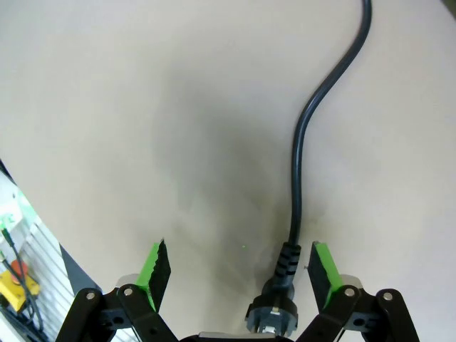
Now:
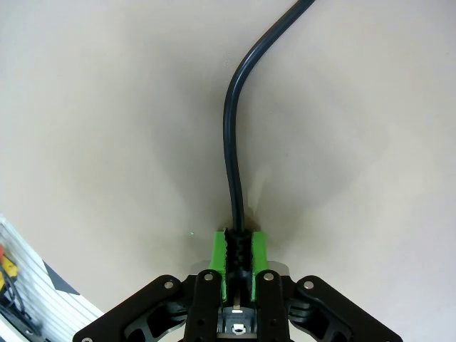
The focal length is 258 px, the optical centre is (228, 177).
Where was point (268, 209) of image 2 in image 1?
[310, 222]
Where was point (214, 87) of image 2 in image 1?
[268, 119]
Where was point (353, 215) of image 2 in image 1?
[379, 226]
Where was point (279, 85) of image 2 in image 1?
[320, 117]
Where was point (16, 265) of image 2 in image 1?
[38, 284]
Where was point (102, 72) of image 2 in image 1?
[168, 100]
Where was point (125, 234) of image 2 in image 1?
[179, 247]
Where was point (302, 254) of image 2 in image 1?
[337, 262]
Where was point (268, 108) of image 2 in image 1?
[312, 136]
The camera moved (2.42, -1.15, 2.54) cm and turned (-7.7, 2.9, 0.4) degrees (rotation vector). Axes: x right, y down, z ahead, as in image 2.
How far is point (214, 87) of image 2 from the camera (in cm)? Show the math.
In image 1: (268, 119)
Lens distortion: small
Without the rotation = (268, 119) rotated by (7.7, -2.9, -0.4) degrees = (256, 81)
Parallax in x = 256 - 214 = 42 px
Pixels from centre = 256 - 228 = 28 px
Depth = (focal length × move right - pixels from centre × move ahead) / parallax = (258 × 2.42 - 28 × 2.54) / 42 = (624.36 - 71.12) / 42 = 553.24 / 42 = 13.2 cm
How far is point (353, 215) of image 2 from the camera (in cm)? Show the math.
In image 1: (379, 226)
Lens distortion: too large to triangulate
Depth ≈ 14.9 cm
